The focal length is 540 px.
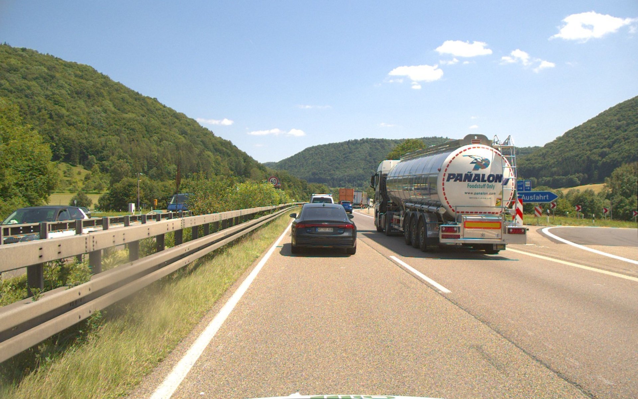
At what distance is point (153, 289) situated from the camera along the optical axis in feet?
23.8

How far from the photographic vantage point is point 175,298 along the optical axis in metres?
7.23

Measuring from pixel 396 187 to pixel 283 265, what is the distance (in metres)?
12.0

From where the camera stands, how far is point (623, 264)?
13331 millimetres

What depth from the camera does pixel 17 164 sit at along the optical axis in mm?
47235

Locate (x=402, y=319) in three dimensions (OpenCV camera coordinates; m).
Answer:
(1.01, 1.52, 6.99)

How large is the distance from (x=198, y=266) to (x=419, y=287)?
4.15 meters

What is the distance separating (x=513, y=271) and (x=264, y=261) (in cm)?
576

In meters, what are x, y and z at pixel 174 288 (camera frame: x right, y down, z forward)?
(-2.14, 1.25, 7.67)

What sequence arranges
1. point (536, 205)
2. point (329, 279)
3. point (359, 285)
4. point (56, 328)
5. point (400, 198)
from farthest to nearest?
1. point (536, 205)
2. point (400, 198)
3. point (329, 279)
4. point (359, 285)
5. point (56, 328)

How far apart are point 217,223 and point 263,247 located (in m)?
3.11

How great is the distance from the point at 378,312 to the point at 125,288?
336 cm

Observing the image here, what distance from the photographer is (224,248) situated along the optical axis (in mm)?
13407

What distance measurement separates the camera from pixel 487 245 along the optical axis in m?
17.3

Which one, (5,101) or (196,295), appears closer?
(196,295)

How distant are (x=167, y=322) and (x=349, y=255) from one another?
922cm

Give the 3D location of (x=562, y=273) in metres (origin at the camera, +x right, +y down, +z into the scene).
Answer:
(5.16, 1.59, 11.60)

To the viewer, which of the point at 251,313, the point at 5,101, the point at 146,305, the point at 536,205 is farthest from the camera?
the point at 5,101

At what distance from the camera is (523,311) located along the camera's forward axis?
748 centimetres

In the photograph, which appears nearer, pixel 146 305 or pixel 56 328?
pixel 56 328

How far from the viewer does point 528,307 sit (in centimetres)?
784

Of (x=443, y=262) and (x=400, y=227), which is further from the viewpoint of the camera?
(x=400, y=227)

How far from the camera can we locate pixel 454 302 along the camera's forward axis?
319 inches
